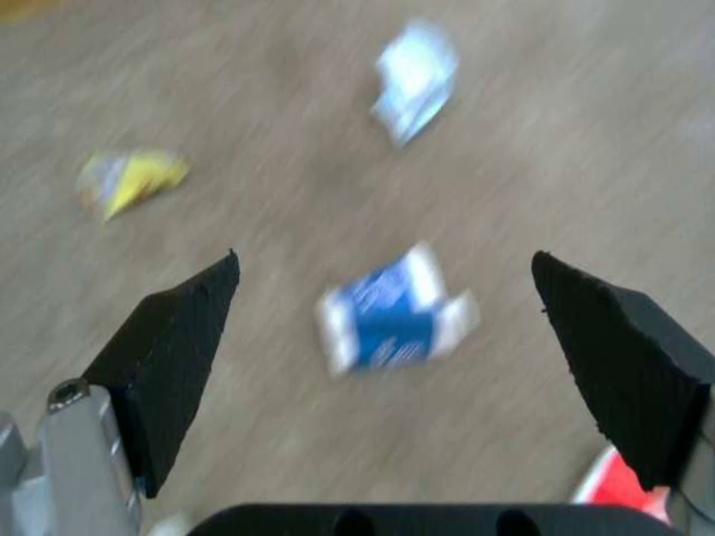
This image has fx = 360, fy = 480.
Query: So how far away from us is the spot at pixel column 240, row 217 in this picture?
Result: approximately 15.6in
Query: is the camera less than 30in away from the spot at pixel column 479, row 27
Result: yes
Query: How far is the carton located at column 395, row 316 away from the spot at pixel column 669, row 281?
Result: approximately 11.4in
